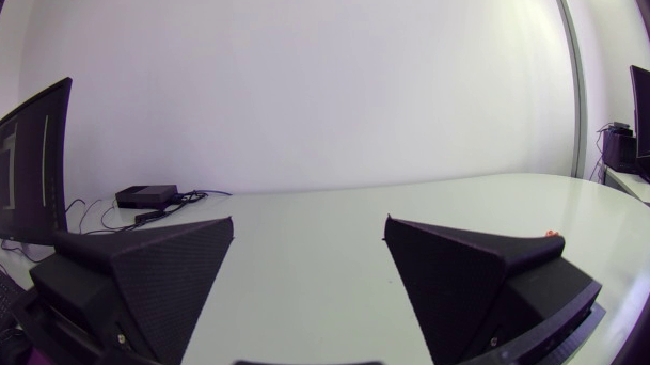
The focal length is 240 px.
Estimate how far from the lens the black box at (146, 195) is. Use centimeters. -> 64.7 cm
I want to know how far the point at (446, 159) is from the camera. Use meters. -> 0.802 m
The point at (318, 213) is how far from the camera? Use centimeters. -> 62.2 cm
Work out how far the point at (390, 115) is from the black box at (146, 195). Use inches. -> 33.6 in
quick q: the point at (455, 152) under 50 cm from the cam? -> nope
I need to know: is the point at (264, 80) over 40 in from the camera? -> nope
